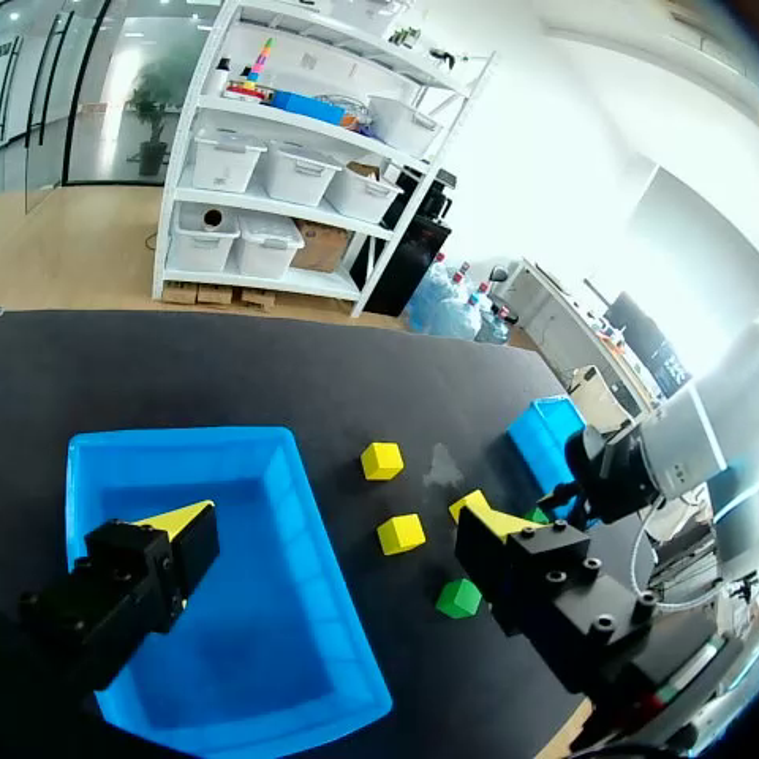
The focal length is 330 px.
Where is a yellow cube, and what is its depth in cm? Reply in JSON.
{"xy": [381, 457], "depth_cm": 32.7}
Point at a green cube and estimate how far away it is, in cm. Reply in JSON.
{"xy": [459, 600], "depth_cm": 24.5}
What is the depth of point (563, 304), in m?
2.222
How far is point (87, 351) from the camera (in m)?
0.292
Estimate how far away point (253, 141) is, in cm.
108.6
